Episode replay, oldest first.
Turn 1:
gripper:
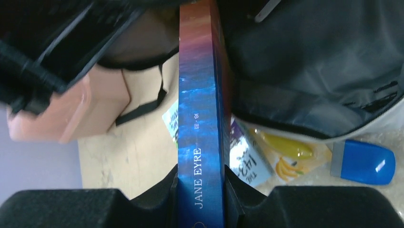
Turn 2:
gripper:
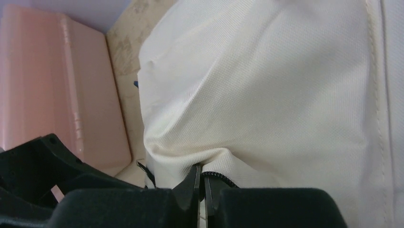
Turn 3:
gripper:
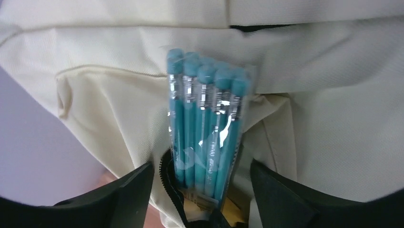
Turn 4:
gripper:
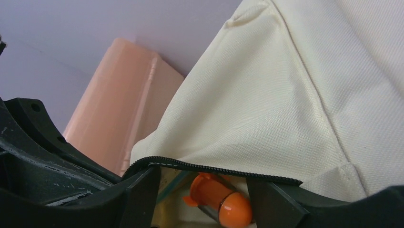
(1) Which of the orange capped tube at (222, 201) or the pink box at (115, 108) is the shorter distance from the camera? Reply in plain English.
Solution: That would be the orange capped tube.
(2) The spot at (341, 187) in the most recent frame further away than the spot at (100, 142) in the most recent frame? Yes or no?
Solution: no
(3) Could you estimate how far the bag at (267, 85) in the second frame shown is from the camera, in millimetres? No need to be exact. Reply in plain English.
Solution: Approximately 143 millimetres.
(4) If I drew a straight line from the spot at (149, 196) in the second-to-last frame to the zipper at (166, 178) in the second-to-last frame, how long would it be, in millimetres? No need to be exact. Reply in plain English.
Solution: 15 millimetres
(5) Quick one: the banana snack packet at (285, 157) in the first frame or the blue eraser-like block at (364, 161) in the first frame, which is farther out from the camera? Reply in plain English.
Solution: The more distant is the banana snack packet.
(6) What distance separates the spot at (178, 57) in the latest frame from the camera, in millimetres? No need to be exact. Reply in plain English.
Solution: Close to 551 millimetres.
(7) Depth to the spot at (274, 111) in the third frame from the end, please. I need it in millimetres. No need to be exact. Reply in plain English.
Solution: 152 millimetres from the camera.
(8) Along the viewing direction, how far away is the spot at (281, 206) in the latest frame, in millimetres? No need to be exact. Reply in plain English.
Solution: Maybe 80 millimetres.
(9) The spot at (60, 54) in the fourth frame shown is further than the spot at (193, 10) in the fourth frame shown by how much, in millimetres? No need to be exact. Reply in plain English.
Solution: Something like 262 millimetres.
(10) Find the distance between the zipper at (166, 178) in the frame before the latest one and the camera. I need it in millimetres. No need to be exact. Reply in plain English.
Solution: Roughly 135 millimetres from the viewpoint.
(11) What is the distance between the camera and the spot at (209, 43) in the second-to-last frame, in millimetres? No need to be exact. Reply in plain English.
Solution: The depth is 105 millimetres.
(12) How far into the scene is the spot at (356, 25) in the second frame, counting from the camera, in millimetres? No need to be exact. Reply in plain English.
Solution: Looks like 133 millimetres.
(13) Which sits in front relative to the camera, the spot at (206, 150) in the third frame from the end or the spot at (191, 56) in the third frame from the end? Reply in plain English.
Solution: That's the spot at (206, 150) in the third frame from the end.
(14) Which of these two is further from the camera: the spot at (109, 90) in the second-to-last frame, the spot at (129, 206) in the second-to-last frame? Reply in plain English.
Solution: The spot at (109, 90) in the second-to-last frame, by depth.
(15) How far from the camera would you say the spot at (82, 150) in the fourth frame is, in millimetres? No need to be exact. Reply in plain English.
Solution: That's 346 millimetres.
